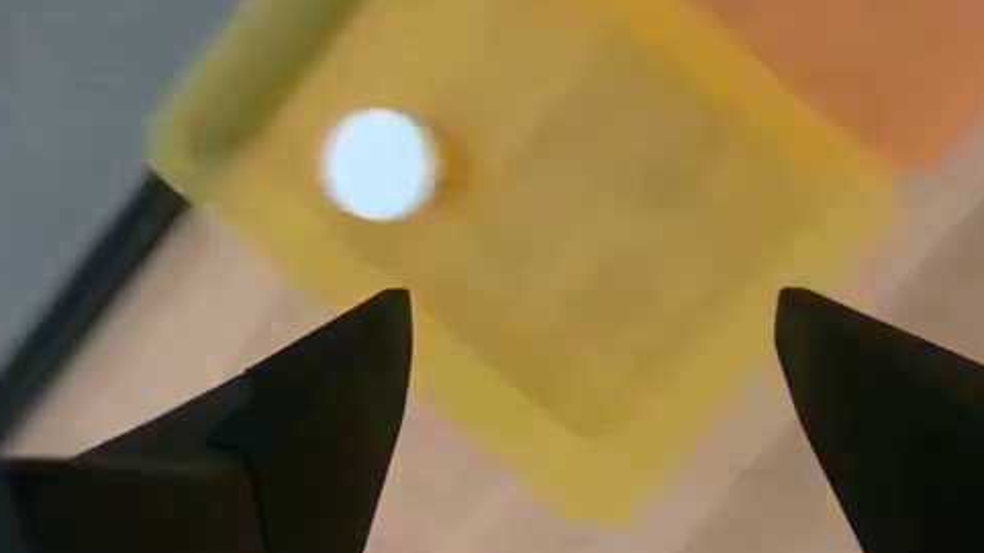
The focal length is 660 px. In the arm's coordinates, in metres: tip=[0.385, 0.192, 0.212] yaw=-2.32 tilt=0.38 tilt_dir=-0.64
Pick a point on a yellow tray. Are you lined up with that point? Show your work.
Yellow tray: at (554, 221)
Where the gripper would land: (580, 257)
Offset right in the image ≈ -0.012 m
Offset up in the image ≈ 0.017 m
Image right, in the arm's axes = (cos(yaw), sin(yaw)) = (cos(-2.32), sin(-2.32)) = (-0.681, -0.732)
Image up, in the arm's axes = (-sin(yaw), cos(yaw)) = (0.732, -0.681)
Move = offset right * image right + offset up * image up = -0.012 * (-0.681, -0.732) + 0.017 * (0.732, -0.681) = (0.021, -0.003) m
New position = tip + move = (0.385, 0.192) + (0.021, -0.003) = (0.406, 0.189) m
Distance to move = sqrt(0.021^2 + (-0.003)^2) = 0.021 m
Lined up (within 0.02 m)? 0.021 >= 0.02, so no
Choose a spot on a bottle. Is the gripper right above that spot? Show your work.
Bottle: at (382, 166)
Where the gripper would land: (580, 257)
Offset right in the image ≈ -0.078 m
Offset up in the image ≈ 0.040 m
Image right, in the arm's axes = (cos(yaw), sin(yaw)) = (cos(-2.32), sin(-2.32)) = (-0.681, -0.732)
Image up, in the arm's axes = (-sin(yaw), cos(yaw)) = (0.732, -0.681)
Move = offset right * image right + offset up * image up = -0.078 * (-0.681, -0.732) + 0.040 * (0.732, -0.681) = (0.082, 0.030) m
New position = tip + move = (0.385, 0.192) + (0.082, 0.030) = (0.467, 0.222) m
Distance to move = sqrt(0.082^2 + 0.030^2) = 0.087 m
Lined up (within 0.02 m)? 0.087 >= 0.02, so no
